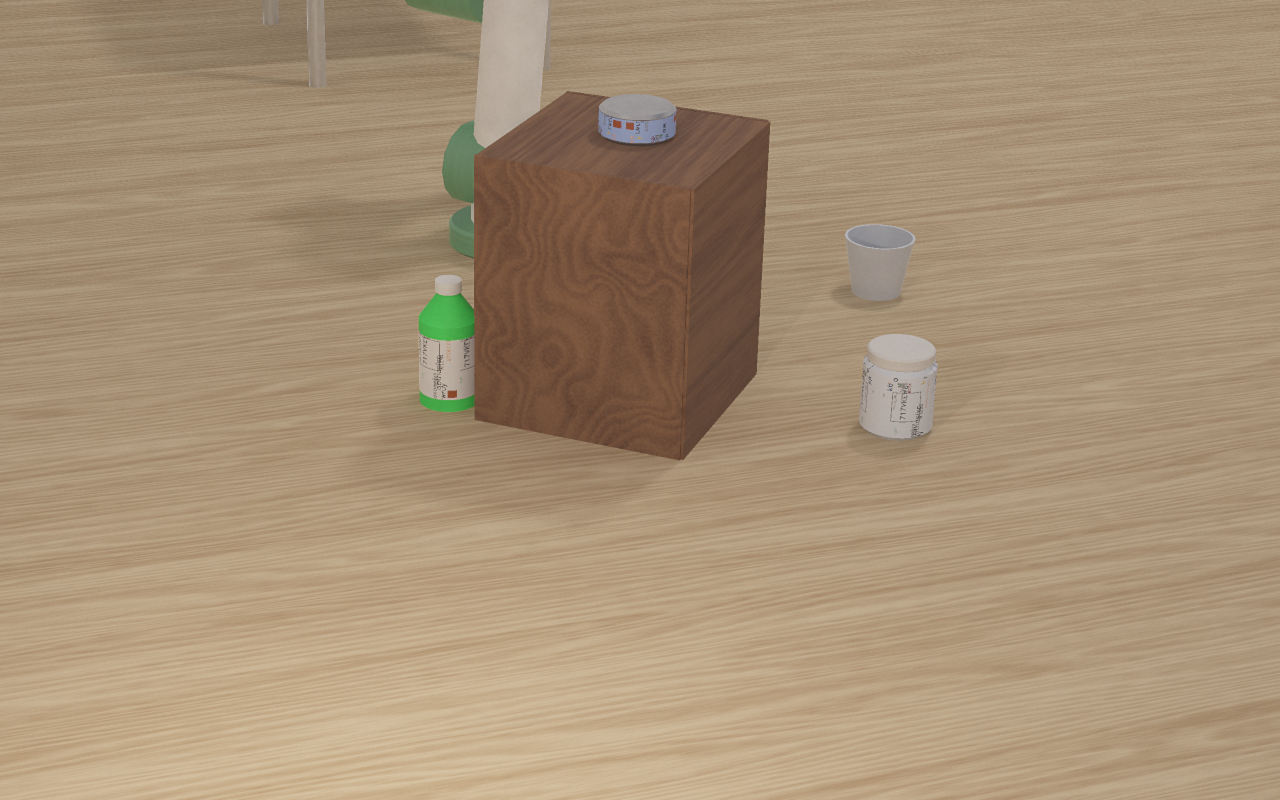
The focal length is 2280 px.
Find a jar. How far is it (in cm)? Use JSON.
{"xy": [898, 387], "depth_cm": 252.0}
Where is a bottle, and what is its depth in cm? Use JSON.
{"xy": [446, 348], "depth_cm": 255.5}
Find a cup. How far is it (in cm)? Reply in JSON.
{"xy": [878, 260], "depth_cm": 289.2}
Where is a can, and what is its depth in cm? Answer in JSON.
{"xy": [637, 120], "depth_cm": 246.7}
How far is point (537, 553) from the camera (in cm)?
229.4
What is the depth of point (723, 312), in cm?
253.7
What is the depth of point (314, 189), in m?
3.245
